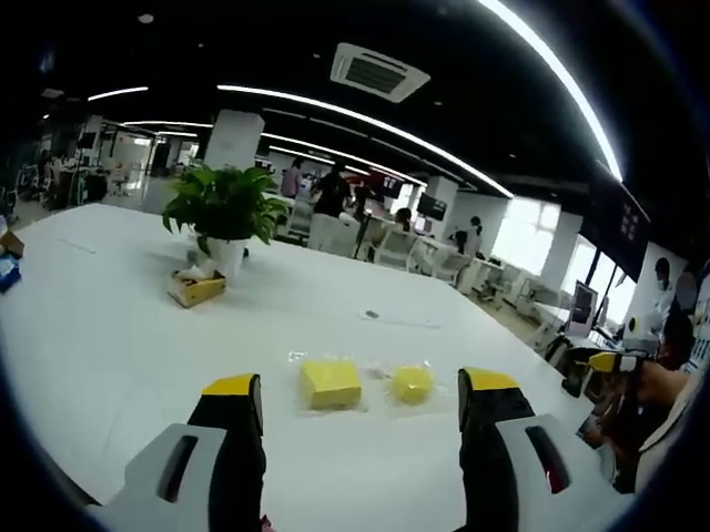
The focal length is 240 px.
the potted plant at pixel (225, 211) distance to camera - 485 millimetres
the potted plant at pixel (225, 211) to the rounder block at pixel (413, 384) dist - 548 millimetres
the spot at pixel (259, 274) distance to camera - 706 millimetres
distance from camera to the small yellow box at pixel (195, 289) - 418 millimetres
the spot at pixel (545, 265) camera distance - 3947 millimetres
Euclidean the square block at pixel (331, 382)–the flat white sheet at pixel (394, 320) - 392 millimetres
